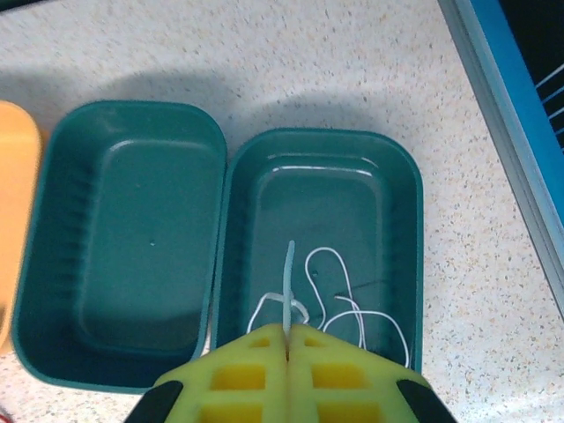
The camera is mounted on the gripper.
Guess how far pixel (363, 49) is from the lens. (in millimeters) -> The depth is 377mm.
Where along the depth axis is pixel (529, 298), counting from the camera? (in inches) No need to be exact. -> Somewhere near 13in.
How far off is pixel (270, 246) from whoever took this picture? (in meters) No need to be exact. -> I'd say 0.34m.
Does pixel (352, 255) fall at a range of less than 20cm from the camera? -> nope
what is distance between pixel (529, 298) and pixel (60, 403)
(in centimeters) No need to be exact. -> Approximately 46cm.
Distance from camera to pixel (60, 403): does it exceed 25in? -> nope
